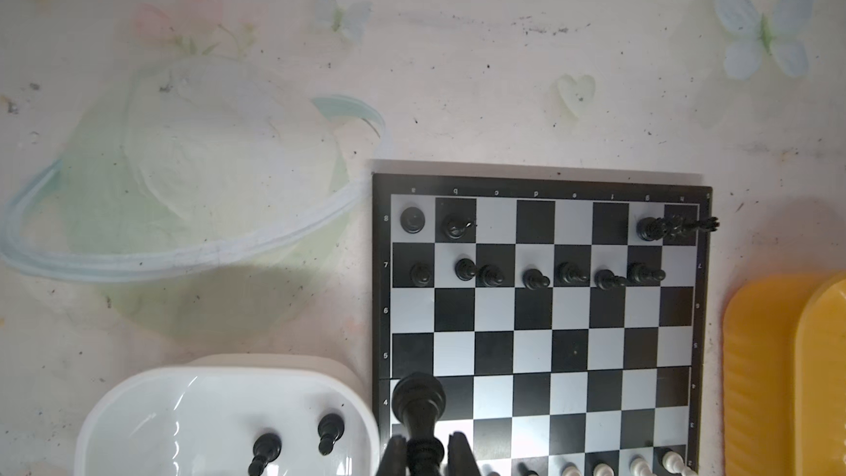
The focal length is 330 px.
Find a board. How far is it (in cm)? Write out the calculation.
Position in the image: (567, 369)
Endpoints: (373, 360), (701, 372)
Size in the image = √((701 − 373)² + (372 − 360)²) = 328 px
Physical size ≈ 27.8 cm
Distance from the camera = focal length × physical size / size in the image = 330 × 27.8 / 328 = 28.0 cm
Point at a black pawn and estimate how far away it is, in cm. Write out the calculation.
Position in the image: (331, 428)
Endpoints: (331, 413), (331, 451)
Size in the image = 451 − 413 = 38 px
Physical size ≈ 2.7 cm
Distance from the camera = focal length × physical size / size in the image = 330 × 2.7 / 38 = 23.4 cm
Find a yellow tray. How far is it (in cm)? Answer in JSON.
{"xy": [814, 355], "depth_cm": 31.0}
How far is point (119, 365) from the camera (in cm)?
23.7
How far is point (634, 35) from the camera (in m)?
0.276
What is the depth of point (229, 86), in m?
0.238
